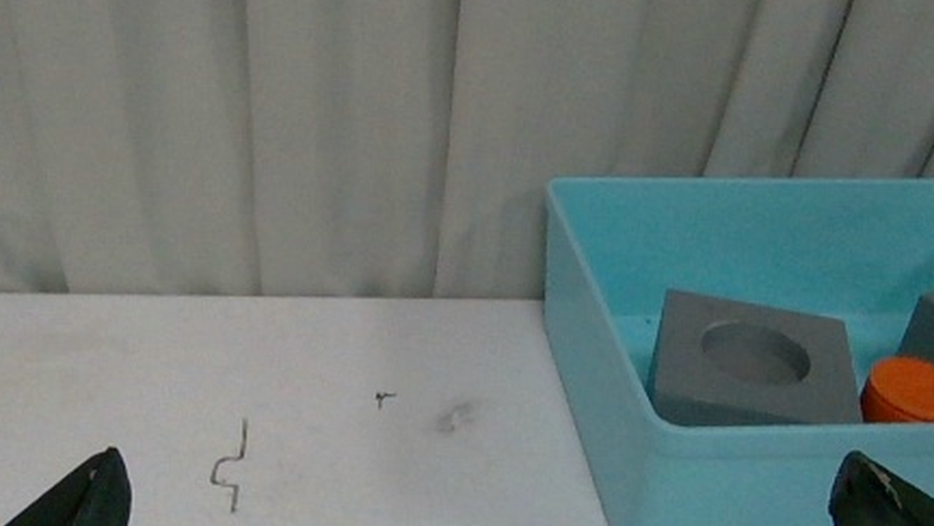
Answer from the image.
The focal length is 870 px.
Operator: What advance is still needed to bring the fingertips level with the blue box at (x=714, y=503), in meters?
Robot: The blue box at (x=714, y=503) is 0.191 m ahead.
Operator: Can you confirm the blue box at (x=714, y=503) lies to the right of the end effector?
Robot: yes
